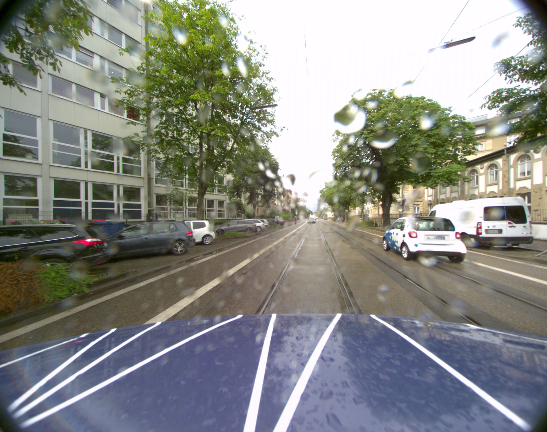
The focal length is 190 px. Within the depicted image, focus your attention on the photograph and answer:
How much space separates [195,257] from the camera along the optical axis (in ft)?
26.9

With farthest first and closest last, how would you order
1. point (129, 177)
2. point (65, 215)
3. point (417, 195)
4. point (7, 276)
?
point (417, 195)
point (129, 177)
point (65, 215)
point (7, 276)

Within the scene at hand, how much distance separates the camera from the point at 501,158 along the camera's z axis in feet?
64.1

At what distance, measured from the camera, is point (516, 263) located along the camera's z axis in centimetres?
717

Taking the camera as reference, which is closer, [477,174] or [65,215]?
[65,215]

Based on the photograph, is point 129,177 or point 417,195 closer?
point 129,177

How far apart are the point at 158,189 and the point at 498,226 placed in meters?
26.0

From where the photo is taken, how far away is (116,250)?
6.94m

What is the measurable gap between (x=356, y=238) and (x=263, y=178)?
46.8 ft

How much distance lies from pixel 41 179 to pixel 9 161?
56.4 inches

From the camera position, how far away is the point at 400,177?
72.9ft

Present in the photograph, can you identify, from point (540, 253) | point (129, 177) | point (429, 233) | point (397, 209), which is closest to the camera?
point (429, 233)

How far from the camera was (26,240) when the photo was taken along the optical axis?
4.60 m

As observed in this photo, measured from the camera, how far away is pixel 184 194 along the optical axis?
20452 mm

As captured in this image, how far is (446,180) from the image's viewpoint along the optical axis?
15430 mm

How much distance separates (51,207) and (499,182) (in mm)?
38392

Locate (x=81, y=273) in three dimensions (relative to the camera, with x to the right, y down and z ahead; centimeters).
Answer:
(-500, 144, 497)

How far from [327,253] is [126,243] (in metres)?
8.19

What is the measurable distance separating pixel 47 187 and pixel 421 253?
20.2 m

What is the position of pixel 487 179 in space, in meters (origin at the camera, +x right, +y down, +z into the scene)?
(23.53, -4.28, 21.19)

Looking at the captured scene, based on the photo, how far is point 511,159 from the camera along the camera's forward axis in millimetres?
18596

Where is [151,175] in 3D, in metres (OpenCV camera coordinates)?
(-13.00, -4.52, 20.29)

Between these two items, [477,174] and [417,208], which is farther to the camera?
[417,208]
